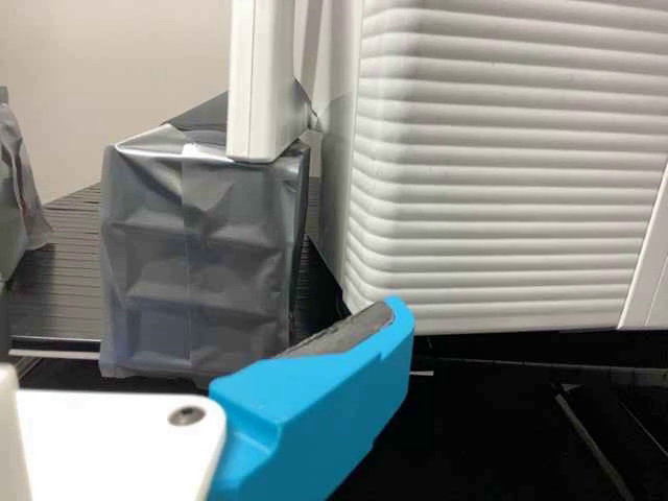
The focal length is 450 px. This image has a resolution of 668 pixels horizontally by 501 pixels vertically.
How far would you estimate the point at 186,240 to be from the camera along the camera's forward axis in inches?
8.18

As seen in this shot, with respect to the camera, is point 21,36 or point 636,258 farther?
point 21,36

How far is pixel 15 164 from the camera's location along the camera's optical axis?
345 millimetres

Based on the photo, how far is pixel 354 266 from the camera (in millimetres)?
210

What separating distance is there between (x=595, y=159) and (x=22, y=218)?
36.6 cm

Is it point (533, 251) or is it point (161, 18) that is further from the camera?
point (161, 18)

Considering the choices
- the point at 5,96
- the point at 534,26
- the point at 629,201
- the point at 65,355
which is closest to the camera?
the point at 534,26

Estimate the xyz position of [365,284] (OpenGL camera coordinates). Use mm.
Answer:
(14, -15, -198)

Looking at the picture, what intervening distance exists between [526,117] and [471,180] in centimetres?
3.0

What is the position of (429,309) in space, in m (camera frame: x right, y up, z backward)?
(0.042, -0.025, -0.198)

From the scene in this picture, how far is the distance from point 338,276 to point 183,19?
30.61 inches

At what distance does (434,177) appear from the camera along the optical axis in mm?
181

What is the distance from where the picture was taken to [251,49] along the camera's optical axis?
18.2 cm

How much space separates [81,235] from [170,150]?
28.8 centimetres

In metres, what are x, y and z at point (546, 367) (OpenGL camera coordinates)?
(0.123, -0.068, -0.266)

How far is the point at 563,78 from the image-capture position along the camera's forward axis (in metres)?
0.173

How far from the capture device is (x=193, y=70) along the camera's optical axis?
33.90 inches

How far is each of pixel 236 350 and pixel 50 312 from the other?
14.4 cm

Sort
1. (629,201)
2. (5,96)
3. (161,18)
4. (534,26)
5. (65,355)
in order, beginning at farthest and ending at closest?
(161,18)
(5,96)
(65,355)
(629,201)
(534,26)

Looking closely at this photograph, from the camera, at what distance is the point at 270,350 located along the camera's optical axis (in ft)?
0.751

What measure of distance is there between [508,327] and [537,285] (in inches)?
0.89

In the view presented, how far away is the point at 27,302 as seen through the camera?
0.994 ft
